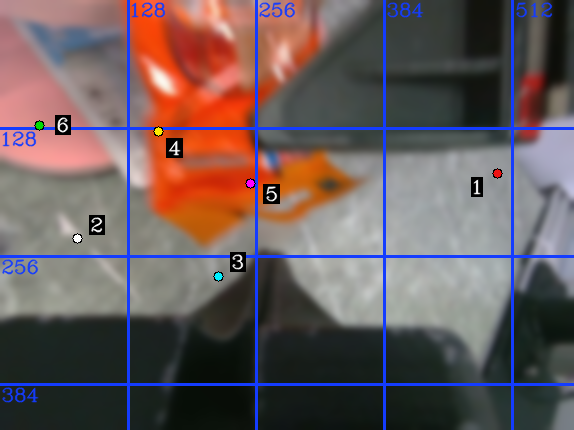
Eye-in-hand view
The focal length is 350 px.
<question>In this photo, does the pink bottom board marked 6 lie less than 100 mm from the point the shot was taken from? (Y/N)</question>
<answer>N</answer>
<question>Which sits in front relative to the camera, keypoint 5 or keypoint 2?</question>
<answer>Keypoint 5</answer>
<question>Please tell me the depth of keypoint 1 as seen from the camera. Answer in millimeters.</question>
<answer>579 mm</answer>
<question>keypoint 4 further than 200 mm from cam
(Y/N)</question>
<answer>N</answer>
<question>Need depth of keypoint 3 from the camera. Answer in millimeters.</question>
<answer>325 mm</answer>
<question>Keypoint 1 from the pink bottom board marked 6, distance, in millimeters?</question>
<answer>625 mm</answer>
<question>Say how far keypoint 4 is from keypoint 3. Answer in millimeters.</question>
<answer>239 mm</answer>
